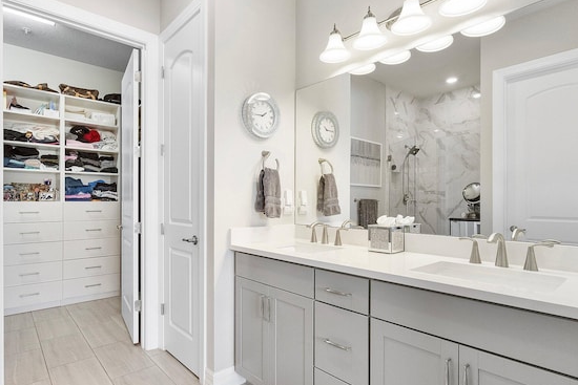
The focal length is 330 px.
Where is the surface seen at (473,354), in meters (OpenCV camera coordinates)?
(0.58, 0.51, 1.06)

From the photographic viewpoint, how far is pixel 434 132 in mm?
1776

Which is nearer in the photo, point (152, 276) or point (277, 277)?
point (277, 277)

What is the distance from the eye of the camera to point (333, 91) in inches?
86.8

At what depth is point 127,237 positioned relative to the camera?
277 cm

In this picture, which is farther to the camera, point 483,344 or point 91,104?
point 91,104

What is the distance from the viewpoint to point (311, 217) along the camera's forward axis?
2.32 m

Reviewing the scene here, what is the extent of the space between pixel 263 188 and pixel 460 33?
1345mm

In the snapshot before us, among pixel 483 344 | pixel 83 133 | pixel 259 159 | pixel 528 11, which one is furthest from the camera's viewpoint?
pixel 83 133

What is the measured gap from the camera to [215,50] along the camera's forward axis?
1988mm

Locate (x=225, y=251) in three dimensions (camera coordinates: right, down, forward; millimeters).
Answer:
(-387, 357, 2022)

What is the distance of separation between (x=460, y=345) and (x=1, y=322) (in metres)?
2.42

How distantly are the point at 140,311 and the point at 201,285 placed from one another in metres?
0.83

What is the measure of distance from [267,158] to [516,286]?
1523 millimetres

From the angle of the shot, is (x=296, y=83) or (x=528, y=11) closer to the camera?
(x=528, y=11)

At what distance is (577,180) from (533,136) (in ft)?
0.77

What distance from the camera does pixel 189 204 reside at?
219 centimetres

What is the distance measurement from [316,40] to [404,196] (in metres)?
1.24

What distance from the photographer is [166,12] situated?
8.19 ft

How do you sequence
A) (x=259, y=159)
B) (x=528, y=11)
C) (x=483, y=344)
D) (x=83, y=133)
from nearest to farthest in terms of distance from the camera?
(x=483, y=344) → (x=528, y=11) → (x=259, y=159) → (x=83, y=133)

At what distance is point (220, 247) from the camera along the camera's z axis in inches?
78.5

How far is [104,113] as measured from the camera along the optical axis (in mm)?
3941

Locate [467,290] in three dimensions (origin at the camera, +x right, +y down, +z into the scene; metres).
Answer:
(0.56, 0.31, 1.06)
